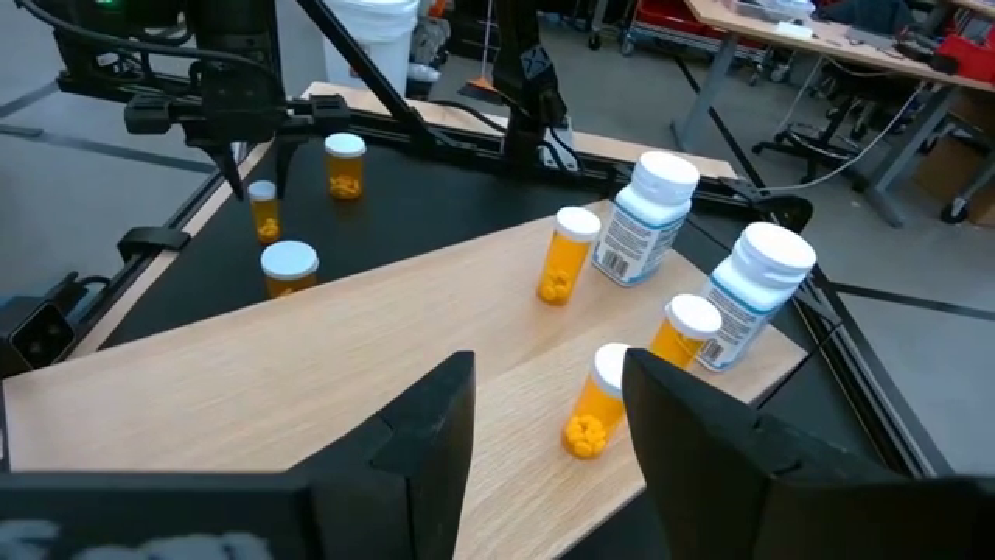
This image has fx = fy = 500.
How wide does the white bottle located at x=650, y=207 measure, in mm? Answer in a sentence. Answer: The estimated width of the white bottle located at x=650, y=207 is 47 millimeters.
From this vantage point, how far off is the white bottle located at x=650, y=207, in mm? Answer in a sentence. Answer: The white bottle located at x=650, y=207 lies at roughly 316 millimeters from the camera.
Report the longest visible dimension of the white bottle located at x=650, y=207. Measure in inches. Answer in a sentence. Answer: End to end, the white bottle located at x=650, y=207 spans about 3.6 inches.
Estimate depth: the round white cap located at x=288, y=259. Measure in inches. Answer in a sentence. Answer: The round white cap located at x=288, y=259 sits 16.8 inches from the camera.
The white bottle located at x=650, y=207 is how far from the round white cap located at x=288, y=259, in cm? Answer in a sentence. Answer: The direct distance between the round white cap located at x=288, y=259 and the white bottle located at x=650, y=207 works out to 29.8 centimeters.
